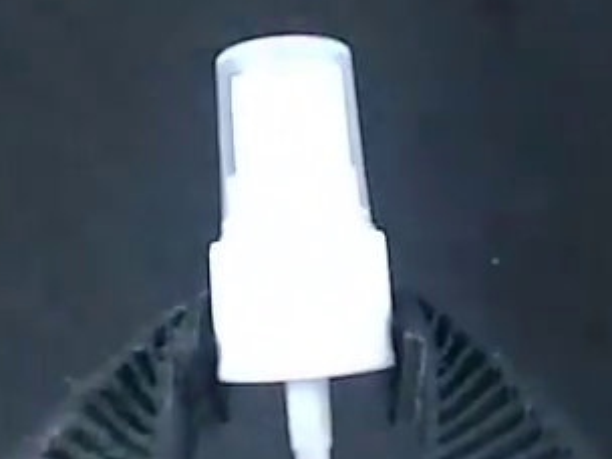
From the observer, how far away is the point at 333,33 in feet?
0.635

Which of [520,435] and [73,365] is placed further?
[73,365]

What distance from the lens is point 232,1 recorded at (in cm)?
19.5

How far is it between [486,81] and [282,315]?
94 millimetres

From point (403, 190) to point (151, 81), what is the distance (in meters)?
0.058

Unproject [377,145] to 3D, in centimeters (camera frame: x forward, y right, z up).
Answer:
(19.1, 1.5, 1.8)

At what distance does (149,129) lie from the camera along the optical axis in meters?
0.195

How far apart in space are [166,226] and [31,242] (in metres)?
0.028

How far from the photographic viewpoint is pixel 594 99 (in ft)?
0.622

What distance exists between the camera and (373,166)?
191 millimetres

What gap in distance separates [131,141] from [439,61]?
0.222ft

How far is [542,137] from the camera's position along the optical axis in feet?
0.623

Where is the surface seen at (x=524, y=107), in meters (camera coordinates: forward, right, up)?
(0.190, 0.047, 0.026)

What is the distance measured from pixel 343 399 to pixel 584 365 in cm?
5.1

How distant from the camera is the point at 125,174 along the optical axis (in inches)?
7.65

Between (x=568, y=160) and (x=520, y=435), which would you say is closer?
(x=520, y=435)

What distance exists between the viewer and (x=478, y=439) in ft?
0.334

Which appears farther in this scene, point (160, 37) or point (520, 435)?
point (160, 37)

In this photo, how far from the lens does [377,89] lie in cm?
19.2

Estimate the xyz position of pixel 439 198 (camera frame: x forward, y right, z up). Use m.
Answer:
(0.191, 0.028, 0.007)
